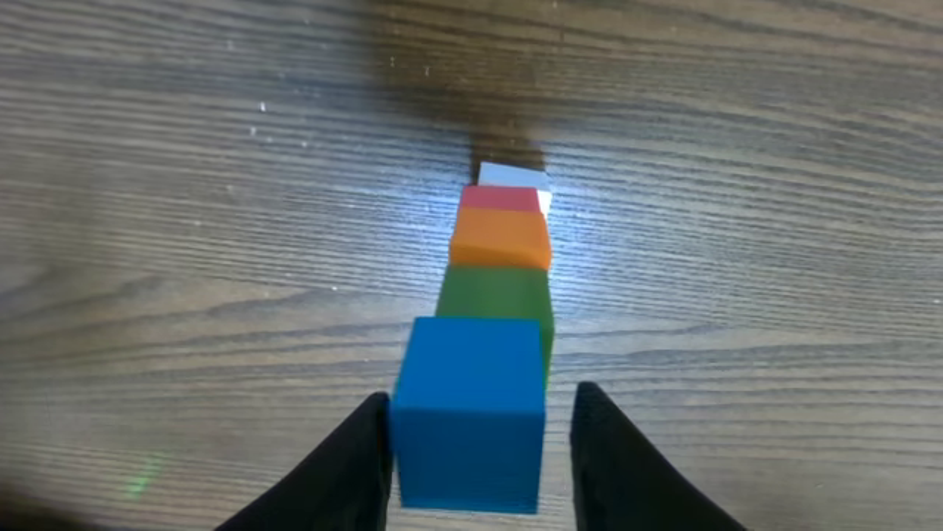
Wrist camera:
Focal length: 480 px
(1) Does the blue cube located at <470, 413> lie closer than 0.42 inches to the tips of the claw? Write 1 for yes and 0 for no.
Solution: 0
